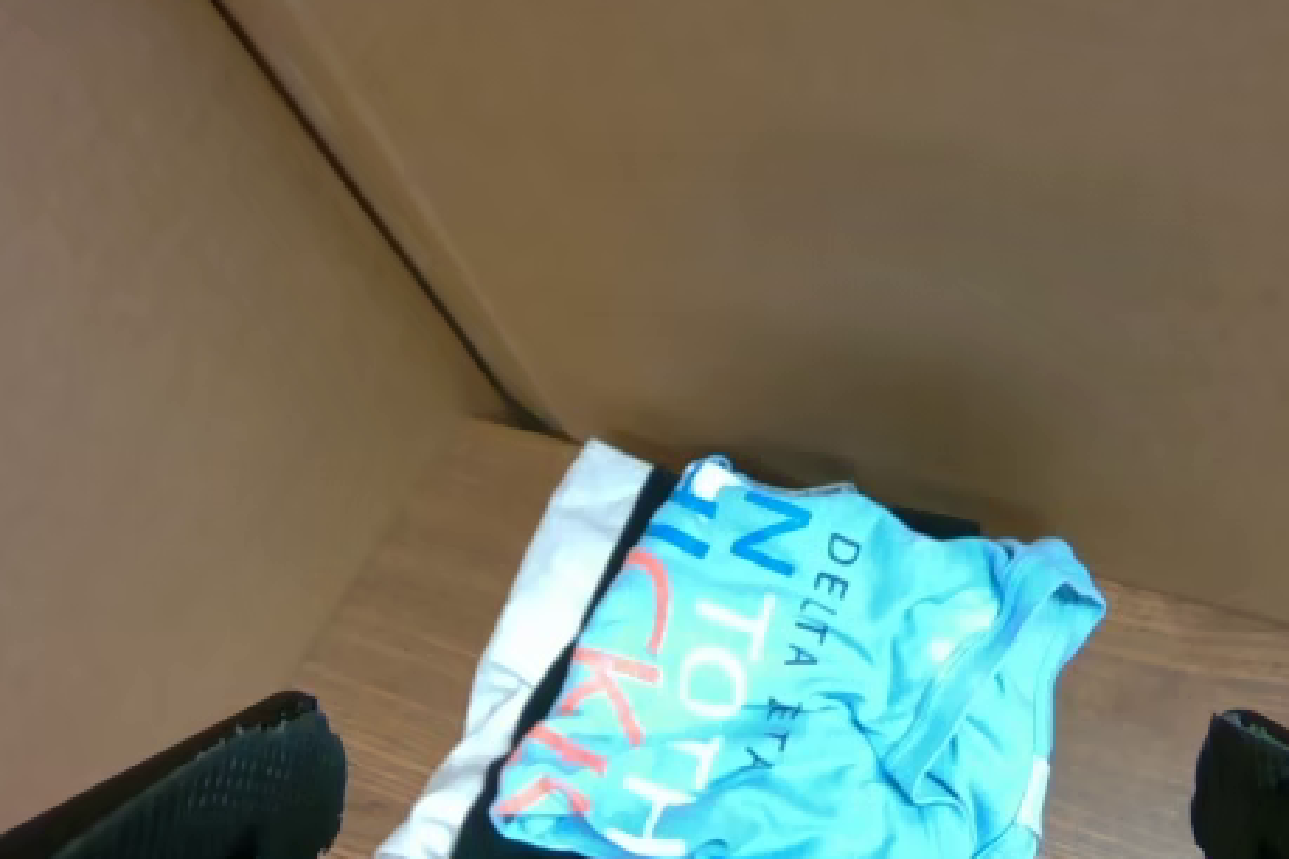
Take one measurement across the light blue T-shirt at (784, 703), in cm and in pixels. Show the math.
Physical size ≈ 21.4 cm
Edge pixels: (575, 645), (1046, 776)
Size in pixels = √((1046 − 575)² + (776 − 645)²) = 489 px
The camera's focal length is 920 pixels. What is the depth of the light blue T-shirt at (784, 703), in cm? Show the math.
Depth = focal length × physical size ÷ size in pixels = 920 × 21.4 ÷ 489 = 40.3 cm
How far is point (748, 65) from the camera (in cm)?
29.3
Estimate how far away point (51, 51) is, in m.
0.357
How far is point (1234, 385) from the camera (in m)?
0.353
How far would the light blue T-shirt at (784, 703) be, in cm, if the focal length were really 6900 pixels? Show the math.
Depth = focal length × physical size ÷ size in pixels = 6900 × 21.4 ÷ 489 = 302.0 cm
